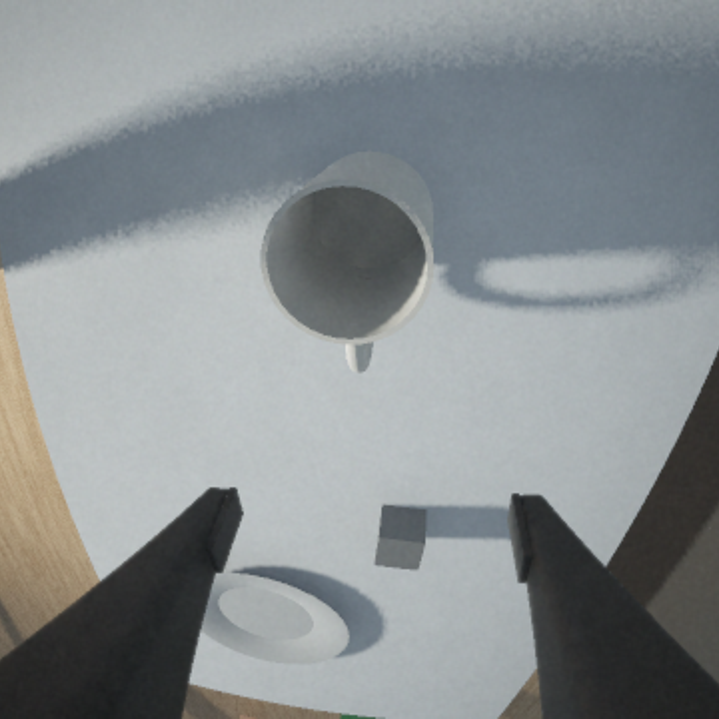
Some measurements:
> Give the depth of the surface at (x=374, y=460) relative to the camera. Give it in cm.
41.7 centimetres.
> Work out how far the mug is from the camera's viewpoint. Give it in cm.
32.7 centimetres.
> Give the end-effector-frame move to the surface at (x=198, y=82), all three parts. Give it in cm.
Left: 12.9 centimetres; up: 10.4 centimetres; forward: 24.0 centimetres.
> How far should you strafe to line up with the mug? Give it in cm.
Left: 3.3 centimetres.
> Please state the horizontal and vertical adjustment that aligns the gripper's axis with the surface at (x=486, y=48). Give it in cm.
Right: 4.9 centimetres; up: 11.6 centimetres.
